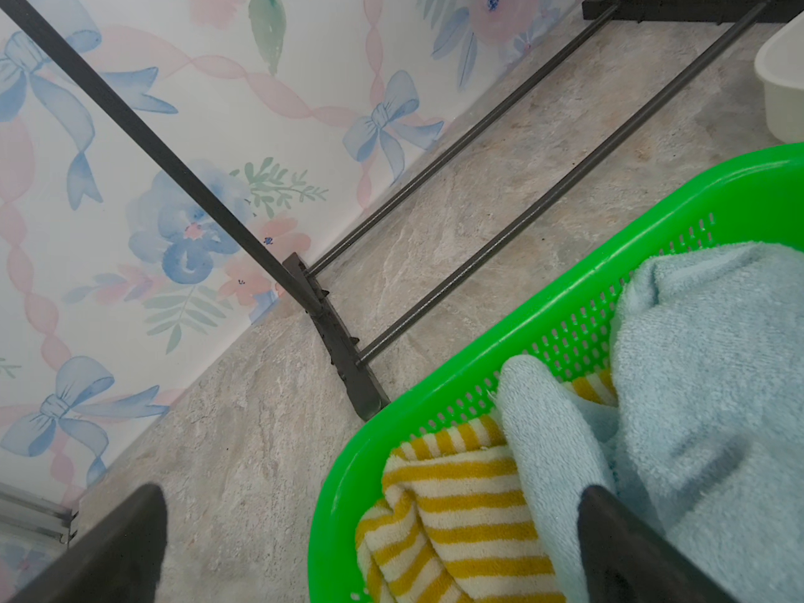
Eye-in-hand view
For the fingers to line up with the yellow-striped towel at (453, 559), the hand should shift 4 centimetres right.
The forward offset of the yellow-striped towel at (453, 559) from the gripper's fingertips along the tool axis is 7 centimetres.
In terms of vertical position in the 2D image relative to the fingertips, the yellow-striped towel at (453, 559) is further down.
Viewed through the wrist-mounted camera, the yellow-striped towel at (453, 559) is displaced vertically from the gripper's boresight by 15 centimetres down.
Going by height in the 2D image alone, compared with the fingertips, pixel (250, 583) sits lower.
